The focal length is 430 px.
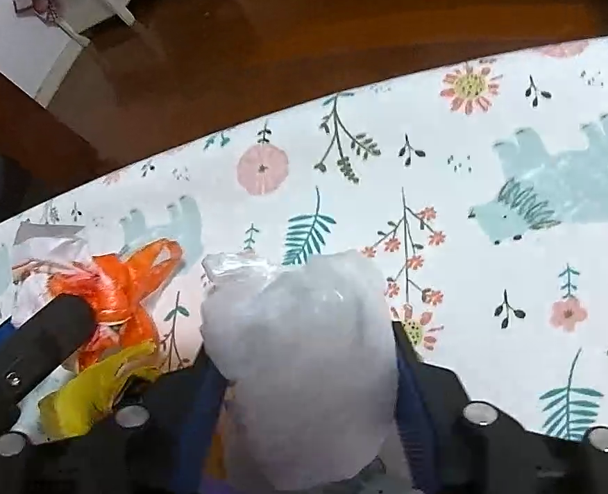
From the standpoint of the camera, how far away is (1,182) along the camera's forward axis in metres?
0.84

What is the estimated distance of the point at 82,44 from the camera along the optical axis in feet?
5.60

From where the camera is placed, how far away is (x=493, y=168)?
5.25 inches

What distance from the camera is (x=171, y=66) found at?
1.24 m

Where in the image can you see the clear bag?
(305, 355)

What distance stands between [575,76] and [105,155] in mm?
1326

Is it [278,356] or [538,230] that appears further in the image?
[538,230]

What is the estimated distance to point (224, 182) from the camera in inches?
7.13

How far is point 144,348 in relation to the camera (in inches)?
5.43

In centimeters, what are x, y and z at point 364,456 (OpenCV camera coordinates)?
(1.5, 5.3, 9.9)

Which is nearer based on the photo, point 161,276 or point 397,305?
point 397,305

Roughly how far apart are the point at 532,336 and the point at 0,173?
43.60 inches

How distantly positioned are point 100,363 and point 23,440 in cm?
6.9

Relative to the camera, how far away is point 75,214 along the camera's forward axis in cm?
22.4

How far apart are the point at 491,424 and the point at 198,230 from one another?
0.14 m

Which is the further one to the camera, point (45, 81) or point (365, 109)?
point (45, 81)

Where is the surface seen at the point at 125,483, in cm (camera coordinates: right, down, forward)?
(-3.0, 4.0, 6.0)

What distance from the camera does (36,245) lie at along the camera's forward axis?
0.14m
